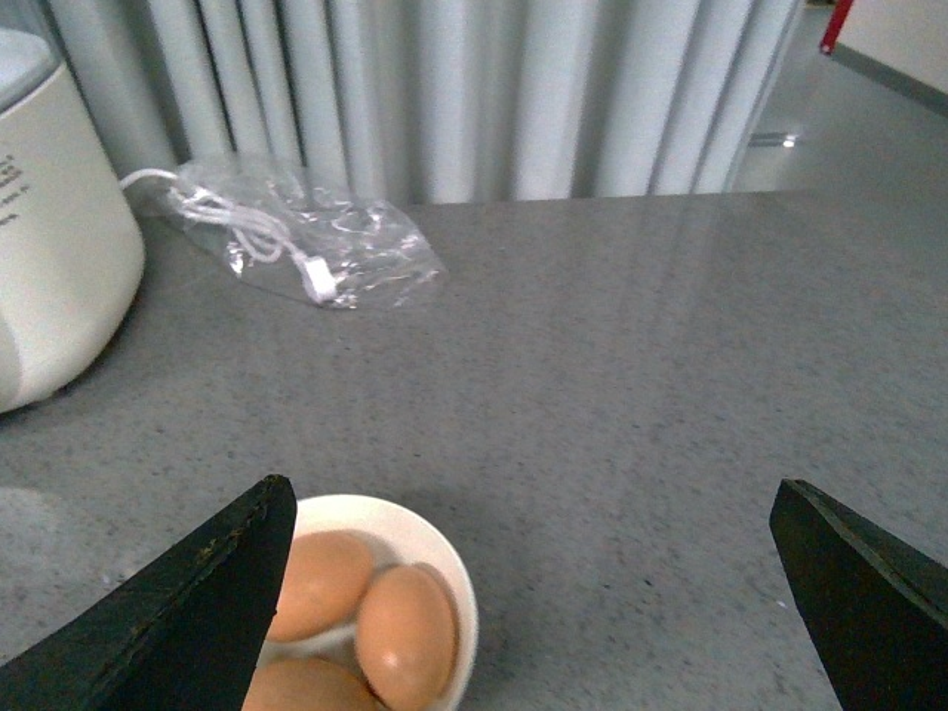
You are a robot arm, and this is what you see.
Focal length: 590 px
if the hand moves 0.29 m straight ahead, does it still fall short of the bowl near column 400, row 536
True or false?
false
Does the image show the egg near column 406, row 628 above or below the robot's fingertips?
below
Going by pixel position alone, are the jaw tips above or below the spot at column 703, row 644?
above
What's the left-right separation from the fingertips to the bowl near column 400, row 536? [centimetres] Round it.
left by 4 cm
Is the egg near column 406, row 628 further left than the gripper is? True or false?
true
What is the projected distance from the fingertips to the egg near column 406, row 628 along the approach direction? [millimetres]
72 mm
